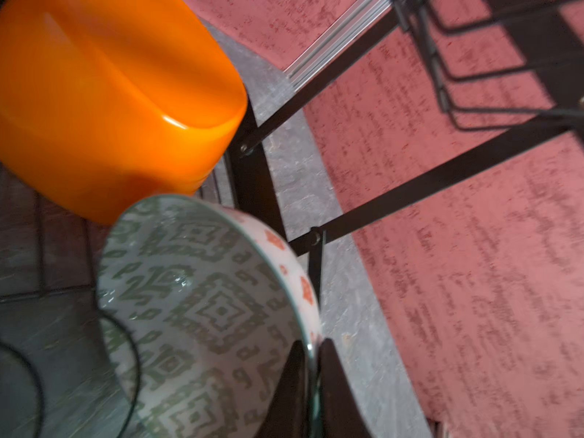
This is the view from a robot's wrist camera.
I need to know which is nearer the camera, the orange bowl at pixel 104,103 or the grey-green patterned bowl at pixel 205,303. orange bowl
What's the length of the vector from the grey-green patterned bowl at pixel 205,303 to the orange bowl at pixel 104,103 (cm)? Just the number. 10.6
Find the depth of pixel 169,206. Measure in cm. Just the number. 10.7
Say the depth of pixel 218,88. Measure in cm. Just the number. 13.9
